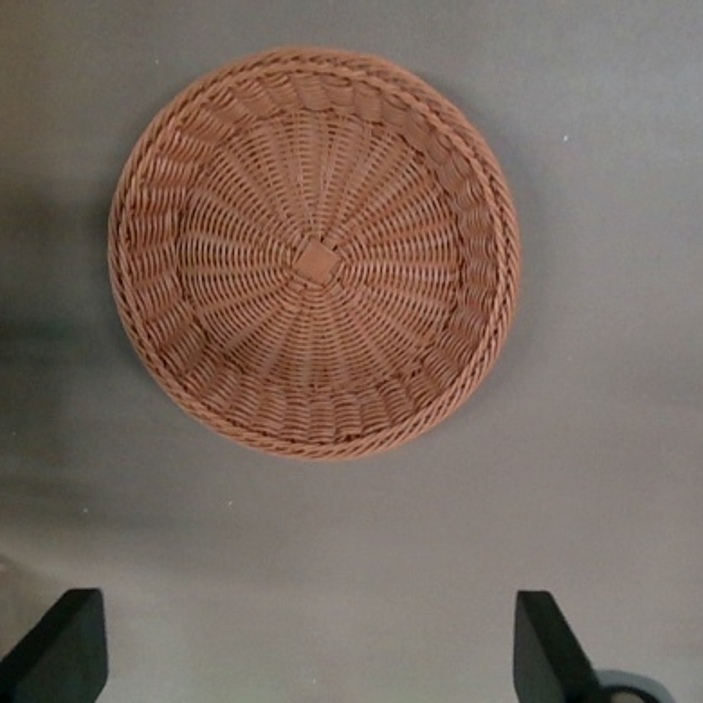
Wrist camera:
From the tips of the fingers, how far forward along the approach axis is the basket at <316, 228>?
37.8 cm
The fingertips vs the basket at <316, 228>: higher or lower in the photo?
lower
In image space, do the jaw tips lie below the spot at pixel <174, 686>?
no
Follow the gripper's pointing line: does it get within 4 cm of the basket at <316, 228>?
no
